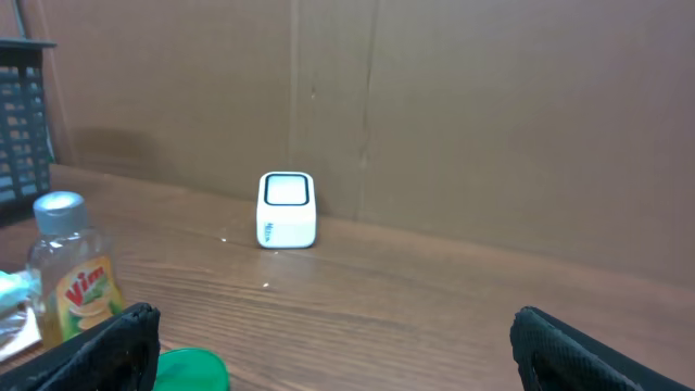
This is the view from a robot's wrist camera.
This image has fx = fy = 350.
(1) Can you confirm the green cap at pixel column 191, row 369 lies to the right of the end effector? True or false?
Solution: False.
(2) What's the approach distance from the fingertips to the green cap at pixel column 191, row 369?
Solution: 8.8 cm.
